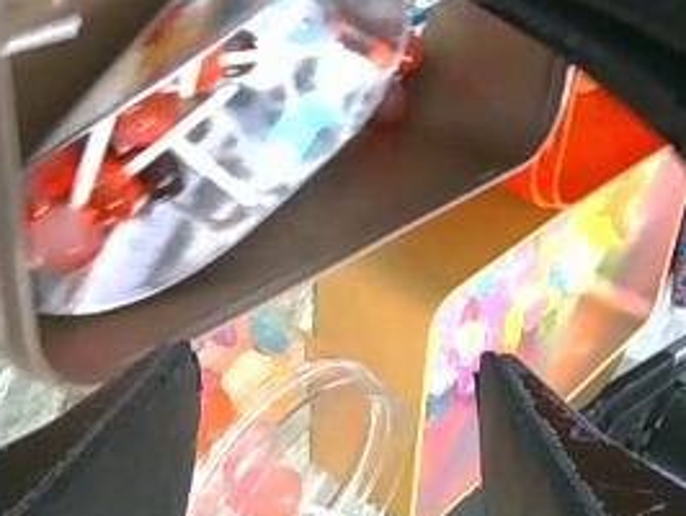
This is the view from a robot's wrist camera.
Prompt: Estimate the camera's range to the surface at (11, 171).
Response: It's roughly 16.7 cm from the lens.

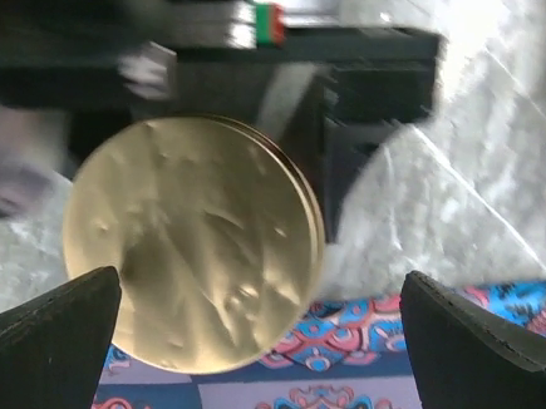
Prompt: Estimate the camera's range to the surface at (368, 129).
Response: It's roughly 12.5 cm from the lens.

